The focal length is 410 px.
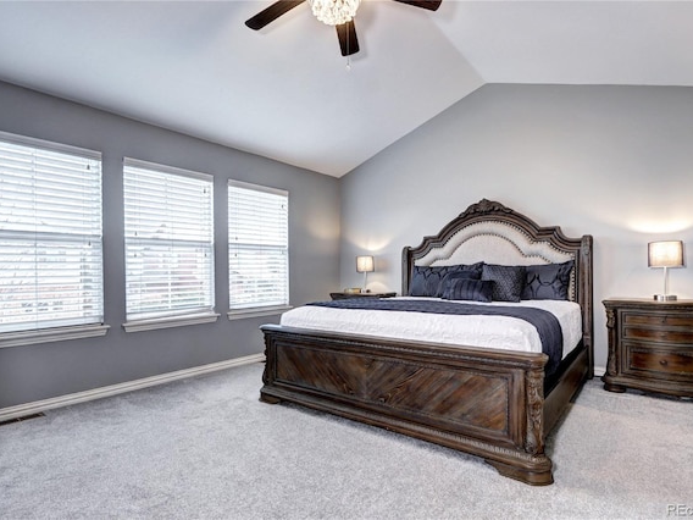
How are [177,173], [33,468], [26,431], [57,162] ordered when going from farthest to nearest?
[177,173]
[57,162]
[26,431]
[33,468]

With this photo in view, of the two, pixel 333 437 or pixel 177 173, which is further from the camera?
pixel 177 173

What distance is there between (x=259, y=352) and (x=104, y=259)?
2.07 metres

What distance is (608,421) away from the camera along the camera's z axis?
2.81 metres

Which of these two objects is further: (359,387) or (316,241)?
(316,241)

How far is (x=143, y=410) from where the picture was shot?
3.17m

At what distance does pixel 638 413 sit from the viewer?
297cm

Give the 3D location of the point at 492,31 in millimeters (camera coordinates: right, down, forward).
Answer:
(1262, -1978, 3517)

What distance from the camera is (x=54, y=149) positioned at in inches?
130

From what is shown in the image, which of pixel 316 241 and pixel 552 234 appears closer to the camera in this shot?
pixel 552 234

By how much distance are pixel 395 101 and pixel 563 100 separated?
69.2 inches

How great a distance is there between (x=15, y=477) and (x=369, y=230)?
4.40m

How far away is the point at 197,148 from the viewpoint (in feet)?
14.2

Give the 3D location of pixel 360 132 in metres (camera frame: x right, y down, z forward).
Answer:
(0.17, -1.56, 5.02)

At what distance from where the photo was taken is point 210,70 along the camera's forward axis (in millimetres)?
3419

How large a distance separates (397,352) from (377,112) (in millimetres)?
3117

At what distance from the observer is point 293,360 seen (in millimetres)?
3197

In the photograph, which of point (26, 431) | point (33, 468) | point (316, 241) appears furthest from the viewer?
point (316, 241)

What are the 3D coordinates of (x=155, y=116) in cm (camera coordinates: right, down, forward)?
(-176, -133, 383)

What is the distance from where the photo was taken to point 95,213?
3.54m

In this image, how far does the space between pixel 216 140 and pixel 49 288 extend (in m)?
2.13

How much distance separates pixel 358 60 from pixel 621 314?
325 centimetres

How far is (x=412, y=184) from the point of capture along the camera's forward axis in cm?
533
